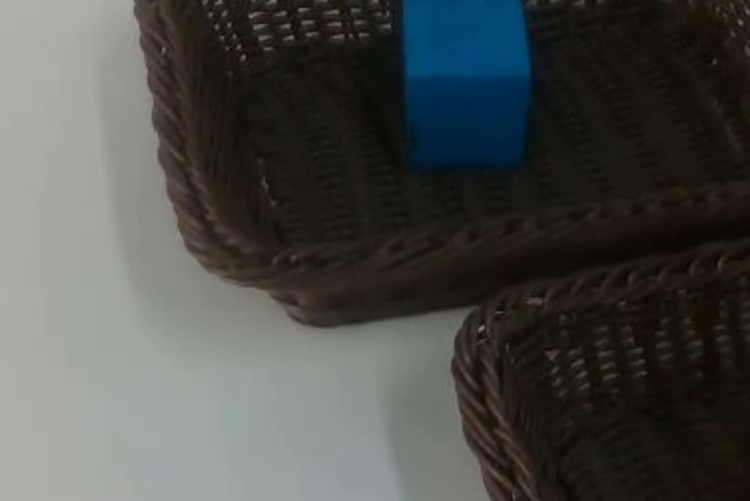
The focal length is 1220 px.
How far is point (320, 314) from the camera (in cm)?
47.7
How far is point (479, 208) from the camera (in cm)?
51.1
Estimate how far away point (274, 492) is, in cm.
45.3
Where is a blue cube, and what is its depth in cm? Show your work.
Pixel: (467, 60)
Edges: (405, 80), (529, 80)
Size in pixels = 529 − 405 = 124 px
Actual size ≈ 4.9 cm
Depth = focal length × actual size ÷ size in pixels = 1220 × 4.9 ÷ 124 = 48.2 cm
